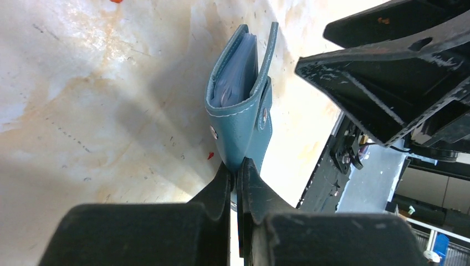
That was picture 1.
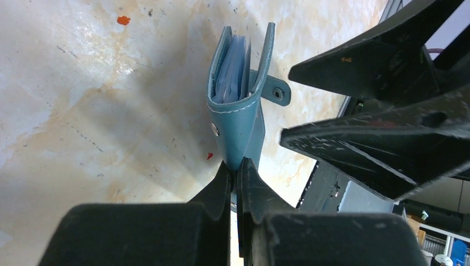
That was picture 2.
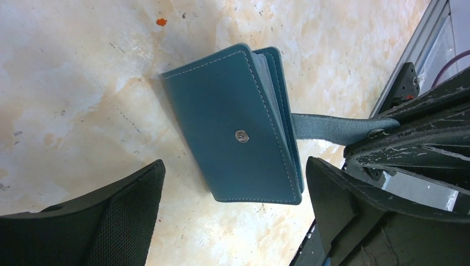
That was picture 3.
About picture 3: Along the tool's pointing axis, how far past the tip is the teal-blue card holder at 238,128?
1.5 centimeters
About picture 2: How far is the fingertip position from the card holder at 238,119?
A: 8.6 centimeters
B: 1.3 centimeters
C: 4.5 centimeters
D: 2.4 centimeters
C
